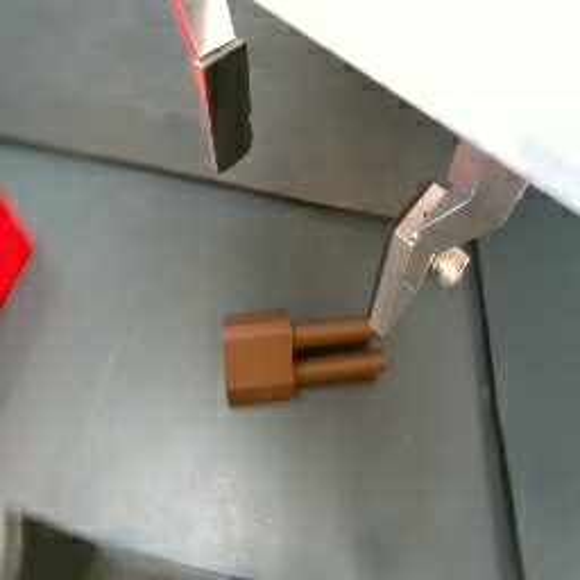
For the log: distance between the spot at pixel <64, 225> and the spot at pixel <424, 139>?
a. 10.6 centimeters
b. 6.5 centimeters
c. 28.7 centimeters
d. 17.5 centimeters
c.
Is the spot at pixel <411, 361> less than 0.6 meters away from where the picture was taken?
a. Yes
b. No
a.
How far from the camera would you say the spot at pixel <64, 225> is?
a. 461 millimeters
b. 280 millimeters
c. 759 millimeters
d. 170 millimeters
b.
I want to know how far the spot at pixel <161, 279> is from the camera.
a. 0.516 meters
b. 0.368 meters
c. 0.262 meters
c.
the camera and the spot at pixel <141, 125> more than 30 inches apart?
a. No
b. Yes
a.
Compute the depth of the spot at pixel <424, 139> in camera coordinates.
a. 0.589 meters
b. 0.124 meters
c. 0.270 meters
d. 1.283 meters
c.
